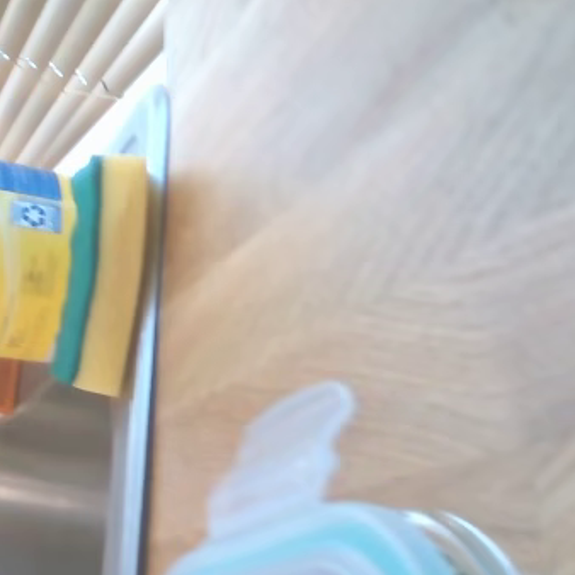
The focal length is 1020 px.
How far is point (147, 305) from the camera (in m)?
0.448
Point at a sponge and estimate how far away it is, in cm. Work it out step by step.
Position in the image: (123, 223)
Edge pixels: (98, 392), (130, 157)
Apparent span = sqrt((130 - 98)**2 + (392 - 157)**2) = 237 px
Real span ~ 10.4 cm
Distance = focal length * real span / apparent span = 1020 * 10.4 / 237 = 44.8 cm
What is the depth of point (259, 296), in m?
0.355
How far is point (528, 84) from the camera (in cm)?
24.1
